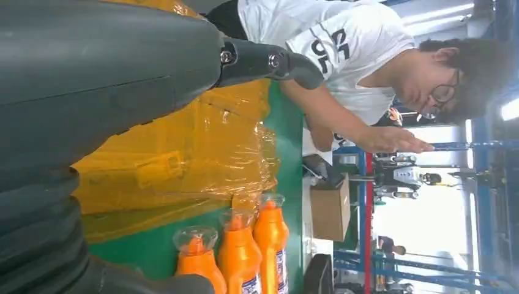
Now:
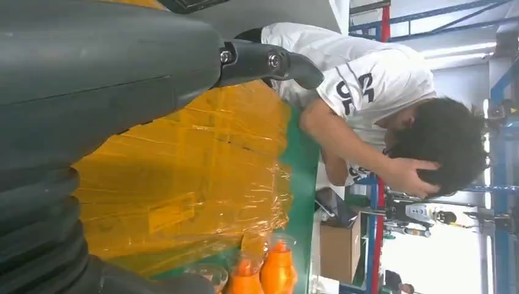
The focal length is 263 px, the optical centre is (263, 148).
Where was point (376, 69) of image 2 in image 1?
[348, 24]
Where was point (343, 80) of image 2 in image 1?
[317, 39]
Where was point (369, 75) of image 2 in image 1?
[342, 30]
